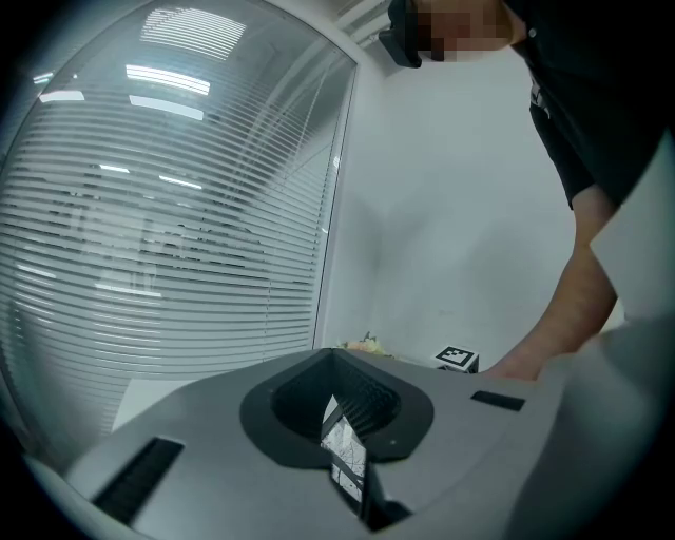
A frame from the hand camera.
In camera coordinates, the spot at pixel (284,280) has a depth of 18.9 inches.
Looking through the camera, the spot at pixel (214,254) is about 13.5 inches away.
Given the spot at pixel (211,344) and the spot at pixel (340,217), the farther one from the lens is the spot at pixel (340,217).
